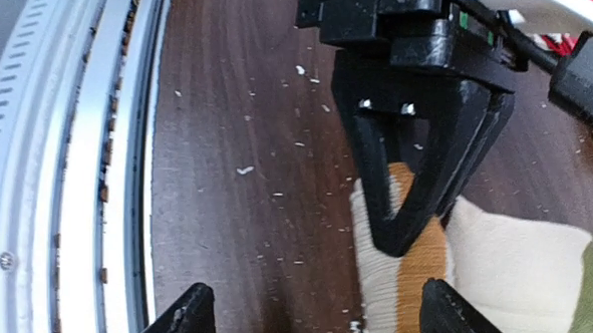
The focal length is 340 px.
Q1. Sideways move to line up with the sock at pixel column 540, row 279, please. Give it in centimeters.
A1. 13.3 cm right

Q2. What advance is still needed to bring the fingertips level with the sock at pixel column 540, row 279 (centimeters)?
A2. 4.3 cm

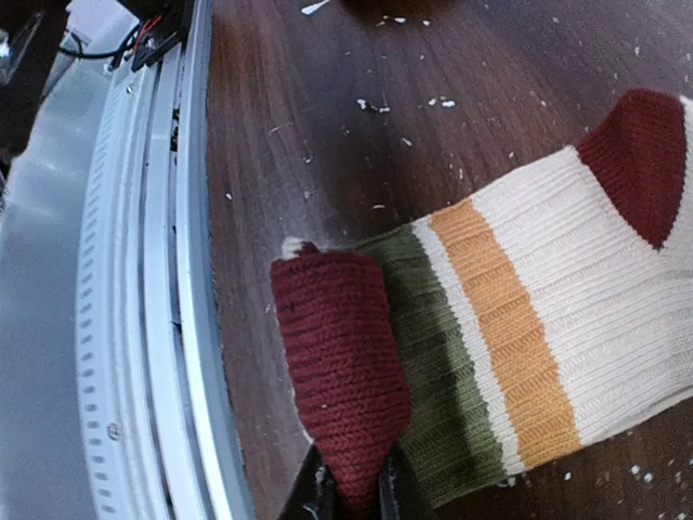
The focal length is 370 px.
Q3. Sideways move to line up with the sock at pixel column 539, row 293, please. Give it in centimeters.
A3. 5.4 cm right

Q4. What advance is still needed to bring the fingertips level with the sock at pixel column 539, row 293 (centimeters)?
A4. 2.3 cm

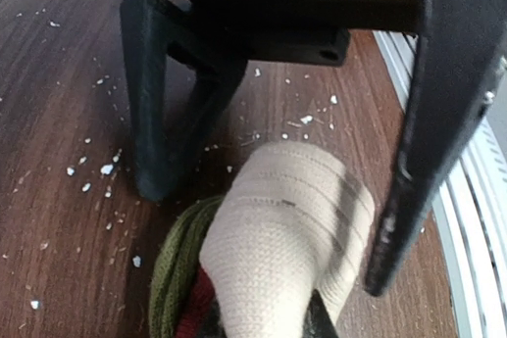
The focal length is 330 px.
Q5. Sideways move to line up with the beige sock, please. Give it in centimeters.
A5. 0.6 cm right

